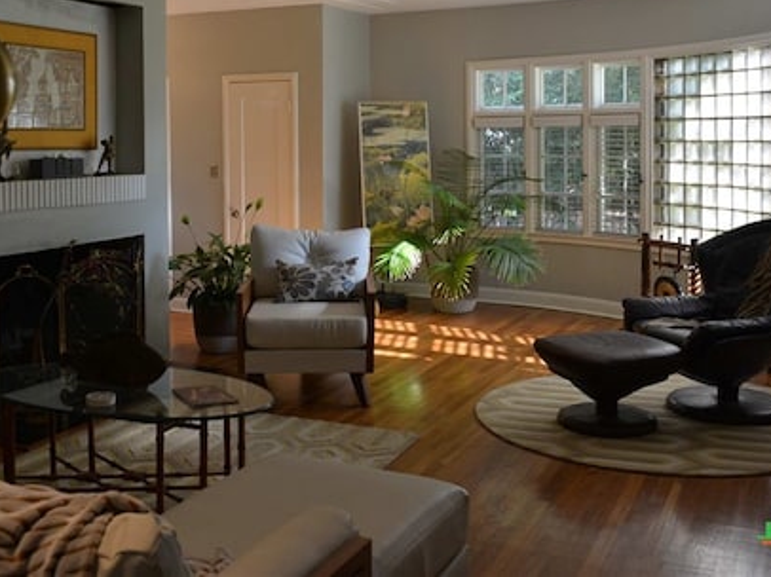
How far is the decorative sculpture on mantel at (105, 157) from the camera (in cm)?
564.8
